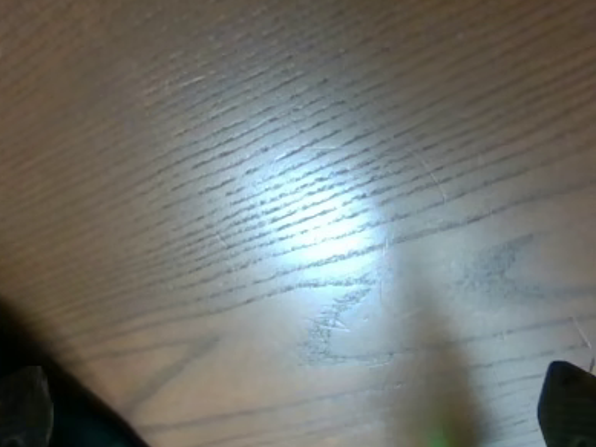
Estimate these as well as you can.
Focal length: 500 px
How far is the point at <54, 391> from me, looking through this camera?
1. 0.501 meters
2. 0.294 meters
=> 2.
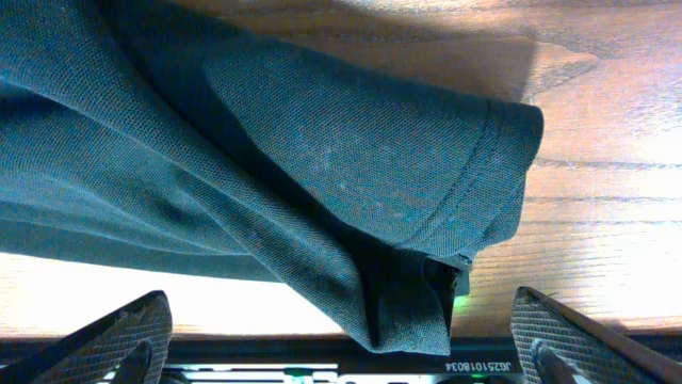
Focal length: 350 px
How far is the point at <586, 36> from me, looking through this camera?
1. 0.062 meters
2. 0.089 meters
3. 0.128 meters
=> 3.
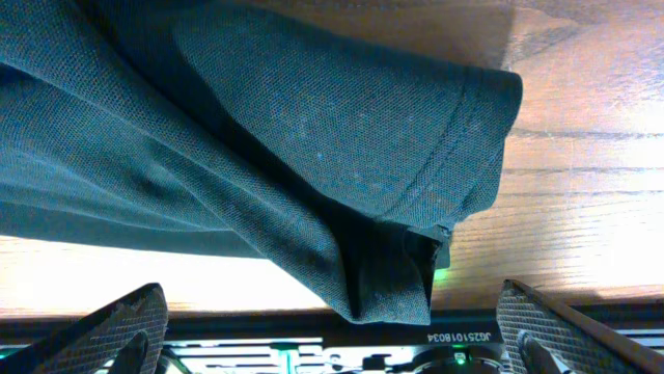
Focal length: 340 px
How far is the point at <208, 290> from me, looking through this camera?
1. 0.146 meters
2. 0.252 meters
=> 2.
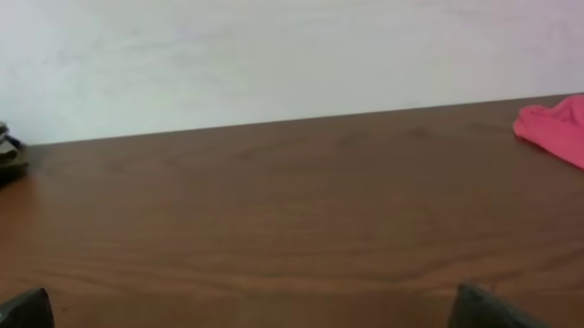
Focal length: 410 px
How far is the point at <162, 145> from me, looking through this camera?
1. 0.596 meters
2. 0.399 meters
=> 1.
